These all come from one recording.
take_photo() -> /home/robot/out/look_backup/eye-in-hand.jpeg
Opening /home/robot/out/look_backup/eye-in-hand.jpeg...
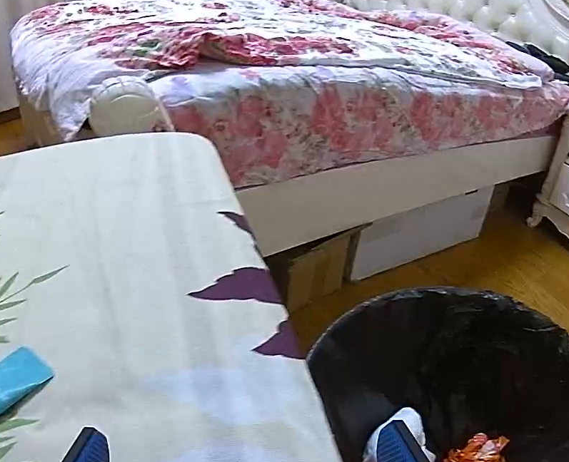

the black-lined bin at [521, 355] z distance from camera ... 317 mm.
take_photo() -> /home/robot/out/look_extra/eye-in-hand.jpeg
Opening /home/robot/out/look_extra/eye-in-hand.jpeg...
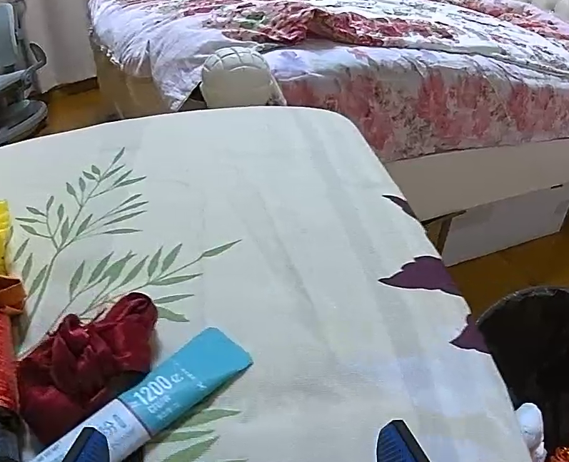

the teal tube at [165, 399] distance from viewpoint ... 134 mm.
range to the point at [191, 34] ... 614 mm.
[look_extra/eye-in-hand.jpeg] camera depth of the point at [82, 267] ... 200 mm.
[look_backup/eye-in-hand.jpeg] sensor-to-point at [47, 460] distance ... 121 mm.
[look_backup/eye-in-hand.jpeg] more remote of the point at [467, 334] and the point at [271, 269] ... The point at [271, 269].
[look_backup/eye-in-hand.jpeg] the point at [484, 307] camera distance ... 322 mm.
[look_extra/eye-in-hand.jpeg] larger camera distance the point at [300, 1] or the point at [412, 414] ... The point at [300, 1].
